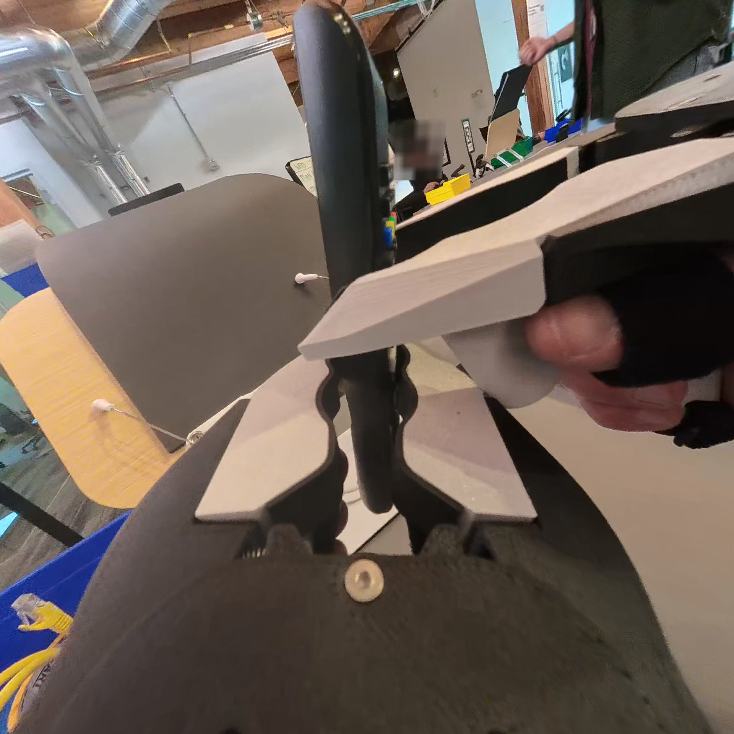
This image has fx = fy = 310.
Query: What depth would a depth sensor at the camera report for the point at (x=40, y=345) (meters)? Tell me briefly.
Result: About 0.257 meters from the camera.
Query: Is the point at (x=167, y=337) farther from the camera than the point at (x=420, y=406), or is it the other way around? Tell me briefly.
Result: It's the point at (x=167, y=337).
Query: What's the camera-distance offset of the point at (x=160, y=168) beyond the point at (x=224, y=390) (meters)? Tell me briefly.
Result: Looks like 3.234 meters.
Query: Can you tell how far the point at (x=148, y=219) is from the camera (meters)? Tell me briefly.
Result: Depth: 0.389 meters.
Query: Estimate the camera's range to the point at (x=703, y=401). Give it in meters. Tell me briefly.
Result: It's roughly 0.111 meters from the lens.
